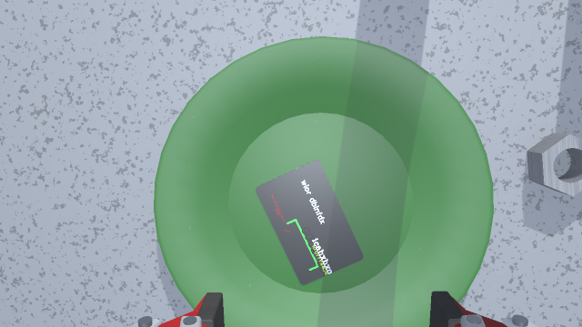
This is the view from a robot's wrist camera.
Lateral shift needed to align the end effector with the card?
0.2 cm left
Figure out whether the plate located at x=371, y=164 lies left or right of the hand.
right
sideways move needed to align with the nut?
16.2 cm right
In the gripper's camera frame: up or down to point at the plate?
up
